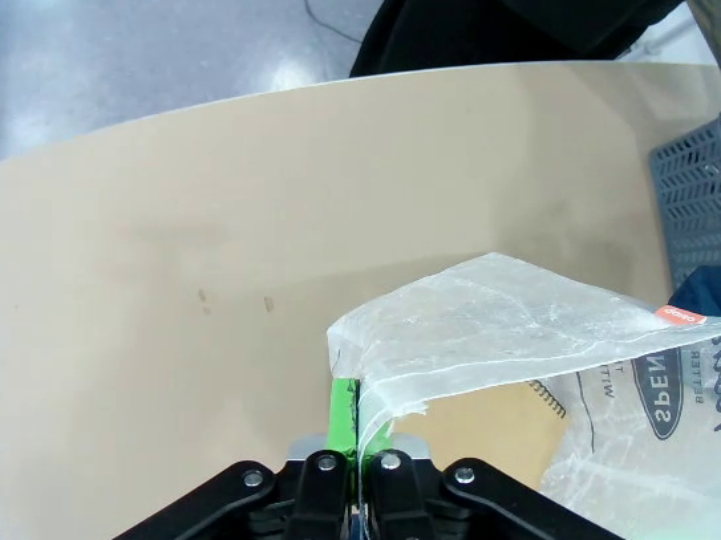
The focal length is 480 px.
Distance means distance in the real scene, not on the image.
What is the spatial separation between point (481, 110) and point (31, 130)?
1.465m

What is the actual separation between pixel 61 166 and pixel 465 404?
43.1 cm

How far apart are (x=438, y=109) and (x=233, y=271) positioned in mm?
244

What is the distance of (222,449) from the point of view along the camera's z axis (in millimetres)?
403

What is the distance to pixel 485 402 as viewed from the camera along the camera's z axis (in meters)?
0.407

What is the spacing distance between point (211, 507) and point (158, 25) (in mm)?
1608

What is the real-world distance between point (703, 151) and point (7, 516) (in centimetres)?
79.0

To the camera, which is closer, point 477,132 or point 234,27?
point 477,132

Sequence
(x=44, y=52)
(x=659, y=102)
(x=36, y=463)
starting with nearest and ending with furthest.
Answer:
(x=36, y=463), (x=659, y=102), (x=44, y=52)

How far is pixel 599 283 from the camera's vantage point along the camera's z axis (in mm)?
465

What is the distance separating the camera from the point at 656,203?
481mm

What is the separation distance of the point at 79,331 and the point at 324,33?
1.285 m

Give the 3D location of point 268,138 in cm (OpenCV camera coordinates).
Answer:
(-8.3, -11.8, 41.8)

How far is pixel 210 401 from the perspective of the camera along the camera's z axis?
0.404m

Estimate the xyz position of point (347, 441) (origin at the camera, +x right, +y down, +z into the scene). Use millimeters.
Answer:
(-4, 44, 120)

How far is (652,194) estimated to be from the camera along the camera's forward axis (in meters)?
0.480

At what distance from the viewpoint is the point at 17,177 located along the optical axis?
379 mm

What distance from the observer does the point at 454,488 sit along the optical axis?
0.098 metres

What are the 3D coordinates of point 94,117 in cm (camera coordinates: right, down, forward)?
(-82.2, -47.0, 128.7)

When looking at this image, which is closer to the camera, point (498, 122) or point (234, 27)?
point (498, 122)

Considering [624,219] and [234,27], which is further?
[234,27]

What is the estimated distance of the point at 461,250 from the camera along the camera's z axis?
0.443 meters

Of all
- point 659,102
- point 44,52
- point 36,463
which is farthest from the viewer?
point 44,52
